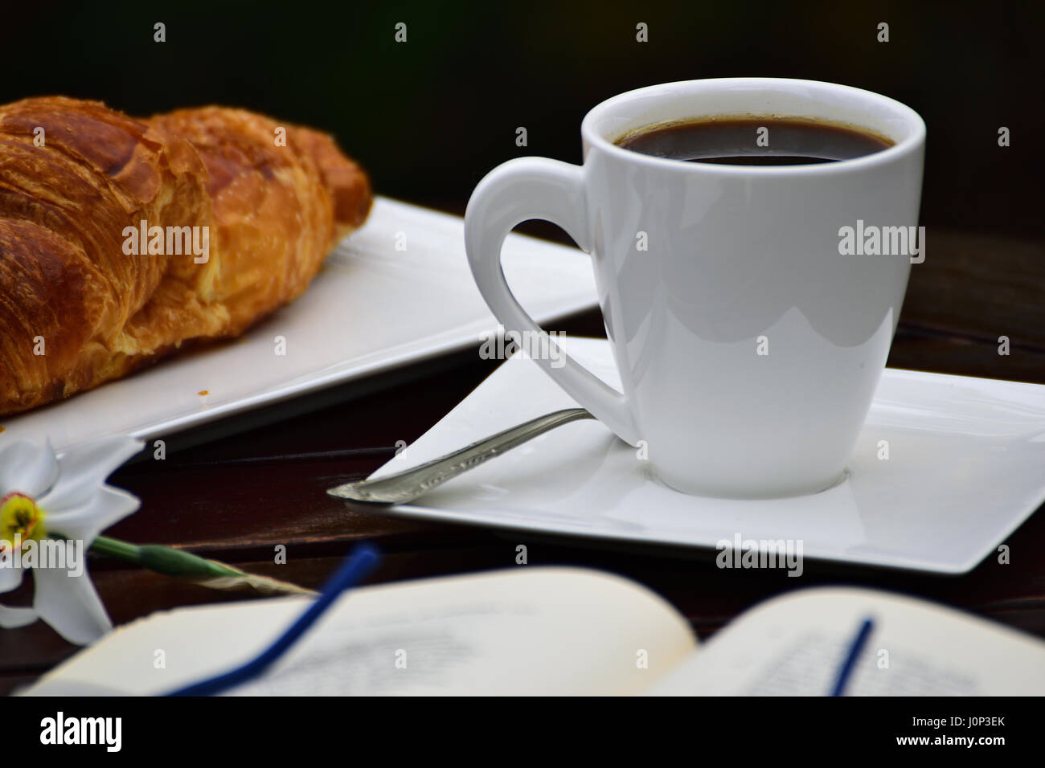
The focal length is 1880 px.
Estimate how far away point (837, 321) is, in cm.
41.0
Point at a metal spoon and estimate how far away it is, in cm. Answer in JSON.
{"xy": [450, 462], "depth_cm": 43.1}
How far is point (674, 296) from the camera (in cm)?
41.2
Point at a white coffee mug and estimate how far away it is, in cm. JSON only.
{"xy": [725, 281], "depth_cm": 40.5}
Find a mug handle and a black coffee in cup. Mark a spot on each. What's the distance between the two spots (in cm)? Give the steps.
Mug handle: at (483, 252), depth ~ 44.6 cm
Black coffee in cup: at (755, 141), depth ~ 44.6 cm
Offset in the image plane ~ 7.0 cm
Depth offset = 44.6 - 44.6 = 0.0 cm
Total distance = sqrt(offset in the image plane**2 + depth offset**2) = sqrt(7.0**2 + 0.0**2) = 7.0 cm
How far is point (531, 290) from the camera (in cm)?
58.4
